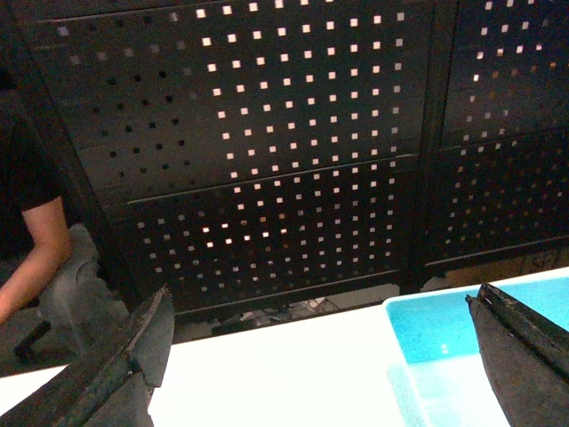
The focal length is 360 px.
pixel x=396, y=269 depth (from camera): 816 mm
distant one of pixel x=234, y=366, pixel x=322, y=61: Pixel x=322, y=61
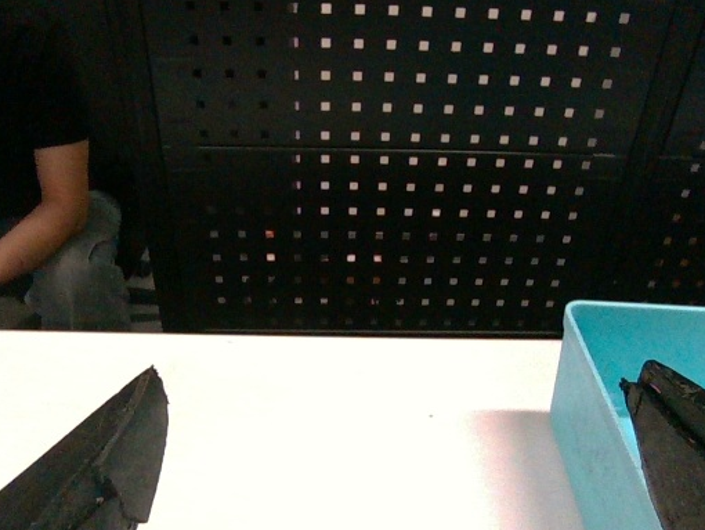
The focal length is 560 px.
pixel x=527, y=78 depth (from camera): 660 mm
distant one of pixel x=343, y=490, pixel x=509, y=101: Pixel x=509, y=101
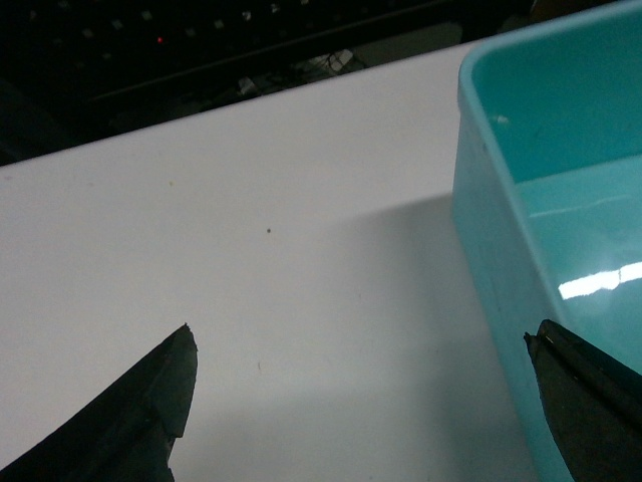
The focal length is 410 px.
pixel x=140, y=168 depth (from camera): 275 mm
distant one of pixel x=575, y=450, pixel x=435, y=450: Pixel x=435, y=450
